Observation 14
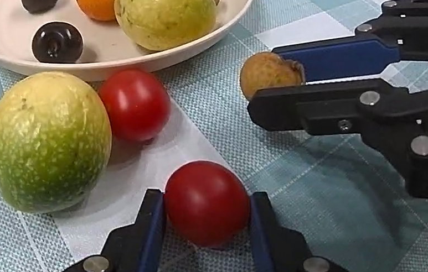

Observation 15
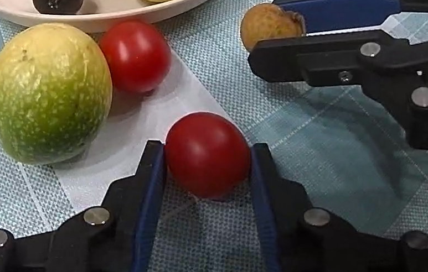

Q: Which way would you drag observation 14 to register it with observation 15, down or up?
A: up
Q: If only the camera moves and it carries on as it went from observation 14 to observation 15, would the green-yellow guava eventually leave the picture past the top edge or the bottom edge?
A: the top edge
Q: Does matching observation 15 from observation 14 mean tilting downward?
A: yes
